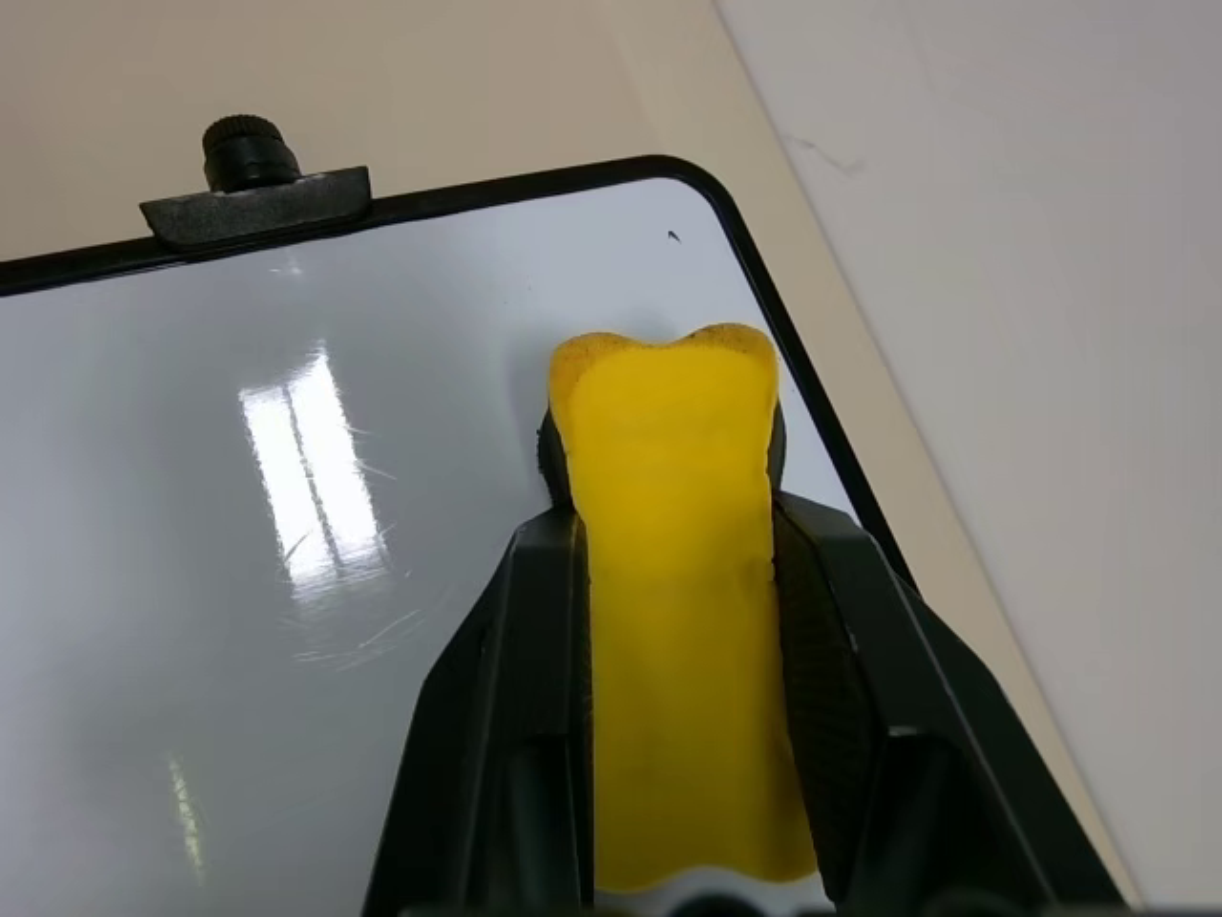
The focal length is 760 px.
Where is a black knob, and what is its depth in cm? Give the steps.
Pixel: (247, 149)
Opposite edges: (204, 158), (287, 145)
Size in the image = √((287 - 204)² + (158 - 145)²) = 84 px
Actual size ≈ 1.1 cm
Distance from the camera = focal length · actual size / size in the image = 760 · 1.1 / 84 = 10.0 cm
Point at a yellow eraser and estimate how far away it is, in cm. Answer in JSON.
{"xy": [676, 610], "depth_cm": 8.9}
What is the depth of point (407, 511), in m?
0.104
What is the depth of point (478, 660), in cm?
6.9
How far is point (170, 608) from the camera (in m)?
0.093
